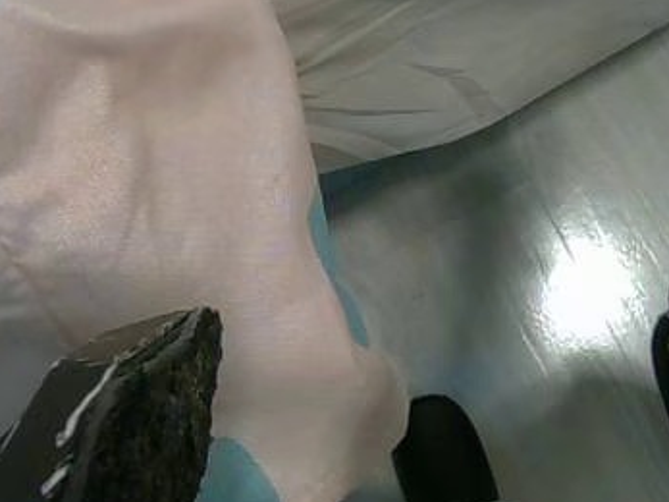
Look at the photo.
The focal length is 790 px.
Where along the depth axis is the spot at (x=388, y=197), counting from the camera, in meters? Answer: Estimated at 0.645 m.
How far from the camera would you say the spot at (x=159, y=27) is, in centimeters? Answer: 15.4 cm or so.
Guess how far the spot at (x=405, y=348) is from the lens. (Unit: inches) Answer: Roughly 25.1 in from the viewpoint.
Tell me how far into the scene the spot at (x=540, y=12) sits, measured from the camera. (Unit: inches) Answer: Estimated at 14.2 in.
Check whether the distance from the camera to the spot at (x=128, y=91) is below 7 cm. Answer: No
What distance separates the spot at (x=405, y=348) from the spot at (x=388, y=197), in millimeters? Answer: Looks like 124 mm.
